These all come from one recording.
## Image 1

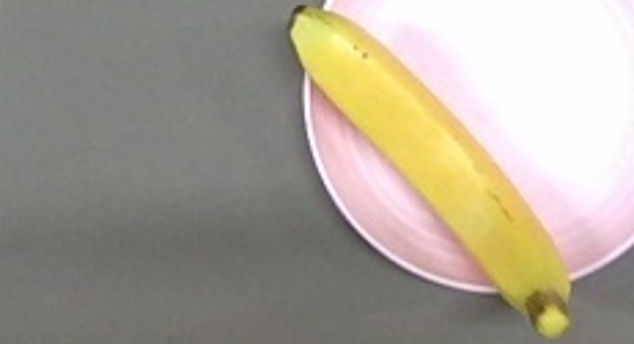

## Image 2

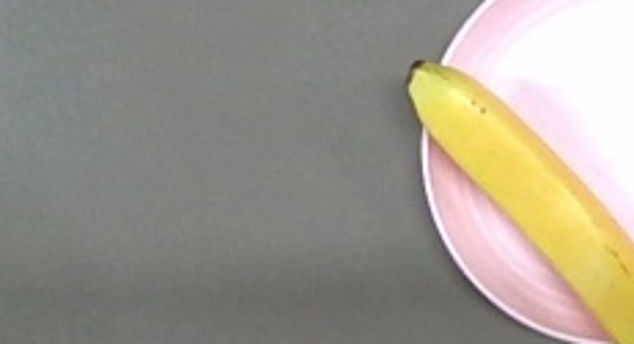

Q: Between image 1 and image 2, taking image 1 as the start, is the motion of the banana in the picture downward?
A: yes
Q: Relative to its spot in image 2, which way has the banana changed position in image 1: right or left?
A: left
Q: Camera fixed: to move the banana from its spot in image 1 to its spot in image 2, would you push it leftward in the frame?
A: no
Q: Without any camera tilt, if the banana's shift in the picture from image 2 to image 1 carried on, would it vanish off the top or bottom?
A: top
